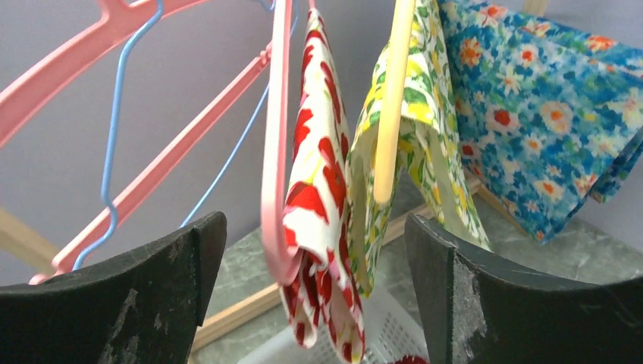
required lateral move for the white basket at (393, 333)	right
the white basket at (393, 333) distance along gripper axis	4 cm
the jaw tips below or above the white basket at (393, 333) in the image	above
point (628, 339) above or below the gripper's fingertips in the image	below
